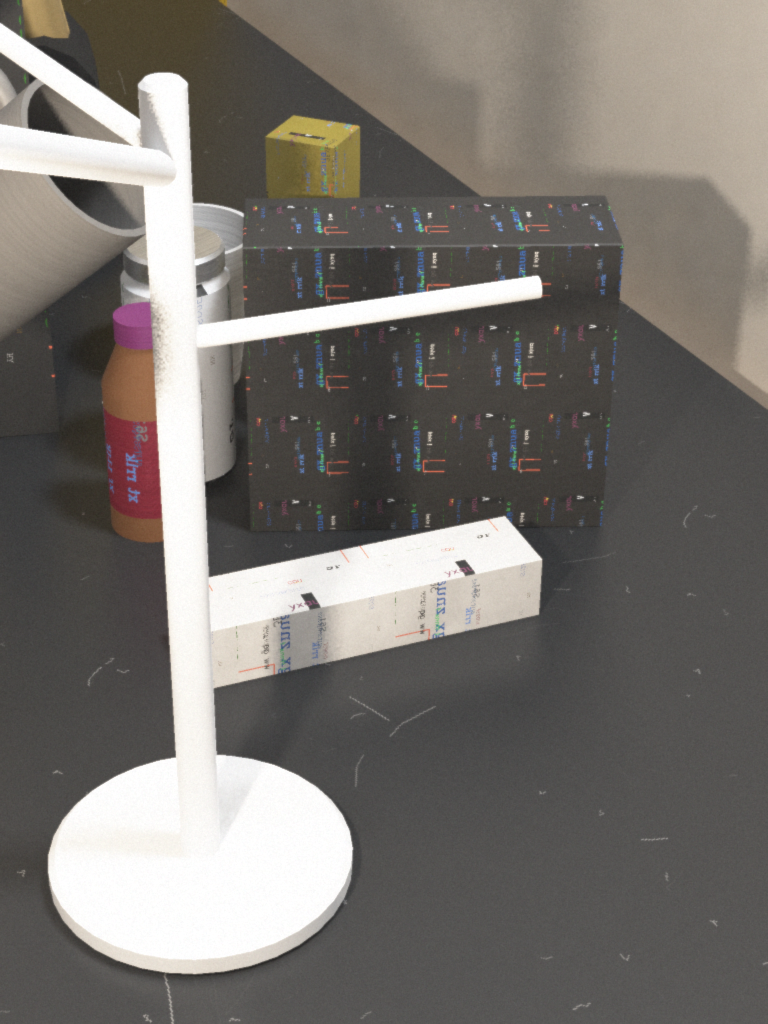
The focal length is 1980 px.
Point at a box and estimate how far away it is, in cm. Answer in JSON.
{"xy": [431, 379], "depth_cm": 105.3}
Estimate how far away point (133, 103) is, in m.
1.676
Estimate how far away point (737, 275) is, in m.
1.298
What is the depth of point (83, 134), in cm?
81.3
